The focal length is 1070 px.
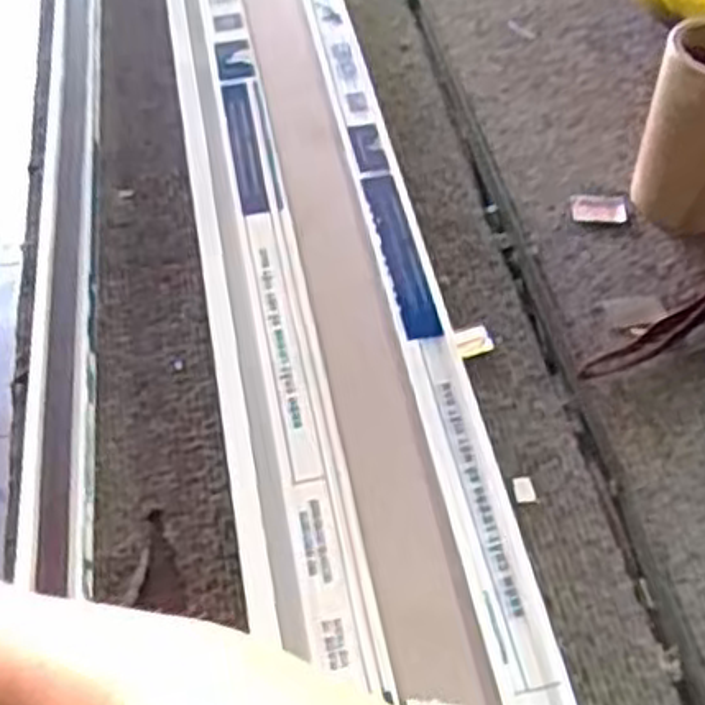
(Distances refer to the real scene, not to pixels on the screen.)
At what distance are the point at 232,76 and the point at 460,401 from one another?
0.294 meters

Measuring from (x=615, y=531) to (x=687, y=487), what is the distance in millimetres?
41

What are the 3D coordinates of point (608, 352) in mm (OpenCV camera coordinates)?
(126, 0, 523)

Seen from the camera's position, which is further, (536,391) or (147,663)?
(536,391)

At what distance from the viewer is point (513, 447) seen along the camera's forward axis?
0.491 metres

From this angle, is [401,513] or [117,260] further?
[117,260]

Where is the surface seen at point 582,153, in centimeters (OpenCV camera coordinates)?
(14.0, -12.1, 64.0)

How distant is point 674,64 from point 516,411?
0.202m

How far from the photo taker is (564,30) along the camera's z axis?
0.737 m

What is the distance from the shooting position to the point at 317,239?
54.5cm

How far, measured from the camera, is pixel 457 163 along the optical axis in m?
0.635

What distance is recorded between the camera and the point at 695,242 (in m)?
0.587

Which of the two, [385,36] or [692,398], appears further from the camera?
[385,36]

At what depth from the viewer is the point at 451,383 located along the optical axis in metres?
0.479

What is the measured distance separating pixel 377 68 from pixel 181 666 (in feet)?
1.838

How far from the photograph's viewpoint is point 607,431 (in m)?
0.496

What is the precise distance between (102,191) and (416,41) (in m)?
0.243

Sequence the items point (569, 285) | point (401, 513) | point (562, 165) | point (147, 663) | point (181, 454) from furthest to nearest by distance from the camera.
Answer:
1. point (562, 165)
2. point (569, 285)
3. point (181, 454)
4. point (401, 513)
5. point (147, 663)

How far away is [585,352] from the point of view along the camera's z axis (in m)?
0.525

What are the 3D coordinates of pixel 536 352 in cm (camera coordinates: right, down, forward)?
(9.3, 0.0, 54.0)

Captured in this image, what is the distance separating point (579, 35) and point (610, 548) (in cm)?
41.8

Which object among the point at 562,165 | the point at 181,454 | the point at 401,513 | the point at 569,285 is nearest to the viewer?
the point at 401,513

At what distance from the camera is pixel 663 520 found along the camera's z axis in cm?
46.5
